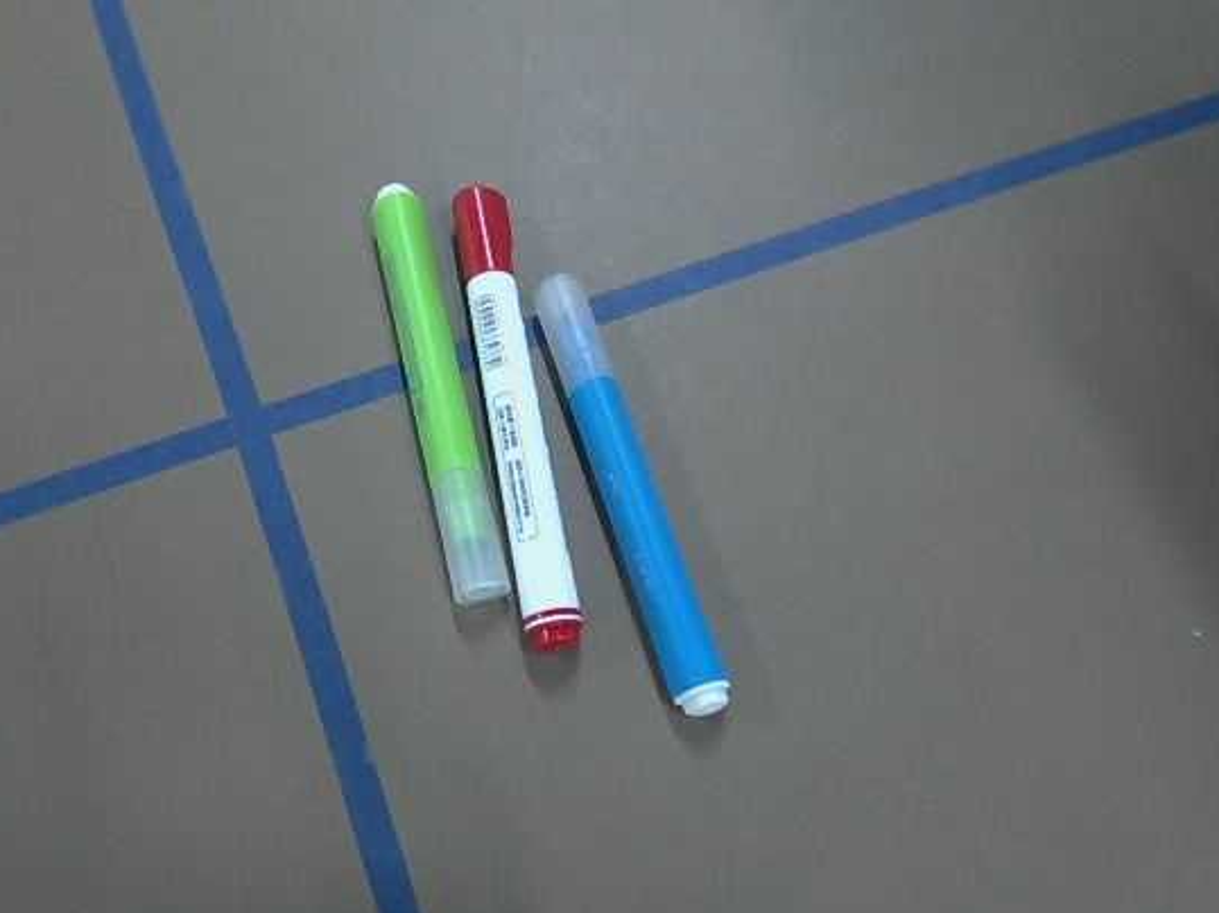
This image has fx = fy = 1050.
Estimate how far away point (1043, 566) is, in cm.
29.3
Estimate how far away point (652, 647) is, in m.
0.281
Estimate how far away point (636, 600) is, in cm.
28.9
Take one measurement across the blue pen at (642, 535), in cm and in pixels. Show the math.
Physical size ≈ 13.4 cm
Endpoints: (547, 281), (709, 713)
Apparent size = √((709 − 547)² + (713 − 281)²) = 461 px
